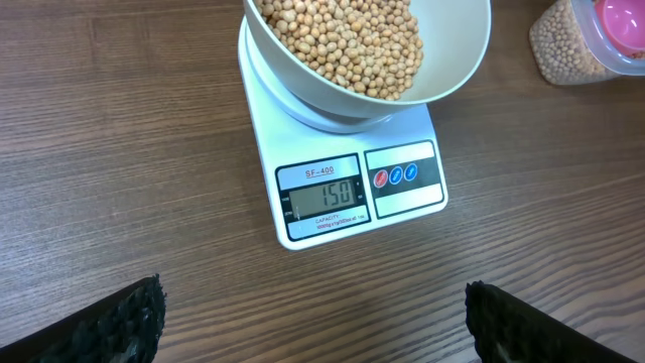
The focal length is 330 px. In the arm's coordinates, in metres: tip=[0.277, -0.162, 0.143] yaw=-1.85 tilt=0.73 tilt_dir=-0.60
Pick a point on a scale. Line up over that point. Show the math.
Scale: pixel (292, 146)
Spot straight below the gripper: (264, 274)
Offset right in the picture ~ 0.014 m
Offset up in the picture ~ 0.092 m
Picture right, in the arm's axes = (cos(yaw), sin(yaw)) = (cos(-1.85), sin(-1.85)) = (-0.276, -0.961)
Picture up, in the arm's axes = (-sin(yaw), cos(yaw)) = (0.961, -0.276)
Move = offset right * picture right + offset up * picture up = 0.014 * (-0.276, -0.961) + 0.092 * (0.961, -0.276) = (0.085, -0.039) m
Goal = tip + move = (0.277, -0.162) + (0.085, -0.039) = (0.362, -0.201) m
Distance to move = sqrt(0.085**2 + (-0.039)**2) = 0.094 m
Lined up before the move (within 0.02 m)? 0.094 >= 0.02, so no
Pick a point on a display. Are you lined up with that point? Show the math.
Display: pixel (323, 195)
Spot straight below the gripper: (264, 274)
Offset right in the picture ~ 0.040 m
Offset up in the picture ~ 0.058 m
Picture right, in the arm's axes = (cos(yaw), sin(yaw)) = (cos(-1.85), sin(-1.85)) = (-0.276, -0.961)
Picture up, in the arm's axes = (-sin(yaw), cos(yaw)) = (0.961, -0.276)
Move = offset right * picture right + offset up * picture up = 0.040 * (-0.276, -0.961) + 0.058 * (0.961, -0.276) = (0.045, -0.054) m
Goal = tip + move = (0.277, -0.162) + (0.045, -0.054) = (0.322, -0.216) m
Distance to move = sqrt(0.045**2 + (-0.054)**2) = 0.070 m
Lined up (within 0.02 m)? 0.070 >= 0.02, so no
